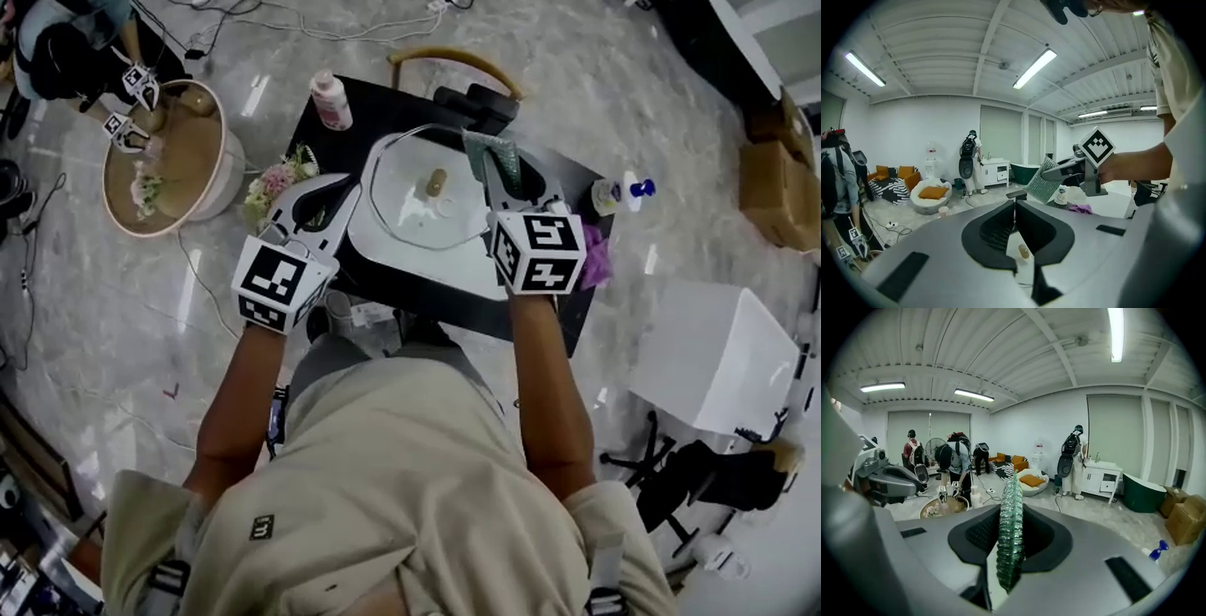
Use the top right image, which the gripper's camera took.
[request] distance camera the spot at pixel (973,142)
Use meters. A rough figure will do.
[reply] 1.9 meters
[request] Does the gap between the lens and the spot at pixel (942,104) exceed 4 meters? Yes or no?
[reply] no
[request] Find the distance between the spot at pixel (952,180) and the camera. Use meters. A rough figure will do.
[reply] 2.3 meters
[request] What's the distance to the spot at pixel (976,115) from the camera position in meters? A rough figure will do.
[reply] 2.6 meters
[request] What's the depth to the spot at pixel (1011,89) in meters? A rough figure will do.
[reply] 2.3 meters
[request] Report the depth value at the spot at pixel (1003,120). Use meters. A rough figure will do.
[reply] 3.1 meters
